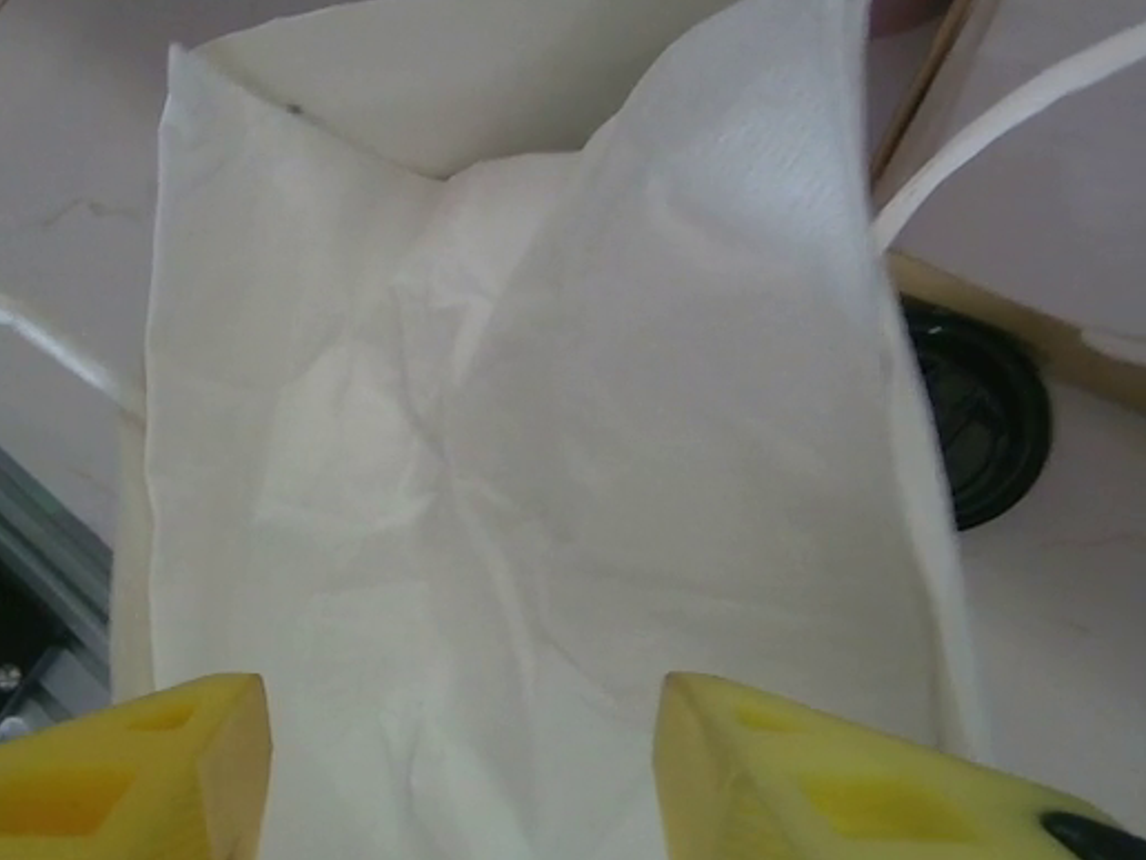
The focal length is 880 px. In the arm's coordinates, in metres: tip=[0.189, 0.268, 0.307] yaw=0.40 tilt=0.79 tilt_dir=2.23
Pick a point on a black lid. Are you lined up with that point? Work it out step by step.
Black lid: at (973, 412)
Where the gripper would land if lowered straight down: (633, 681)
Offset right in the picture ≈ 0.142 m
Offset up in the picture ≈ 0.105 m
Picture right, in the arm's axes = (cos(yaw), sin(yaw)) = (cos(0.40), sin(0.40)) = (0.921, 0.389)
Picture up, in the arm's axes = (-sin(yaw), cos(yaw)) = (-0.389, 0.921)
Move = offset right · picture right + offset up · picture up = 0.142 · (0.921, 0.389) + 0.105 · (-0.389, 0.921) = (0.090, 0.152) m
Target = tip + move = (0.189, 0.268) + (0.090, 0.152) = (0.279, 0.420) m
Length of the move = √(0.090² + 0.152²) = 0.177 m
Lined up (within 0.02 m)? 0.177 ≥ 0.02, so no
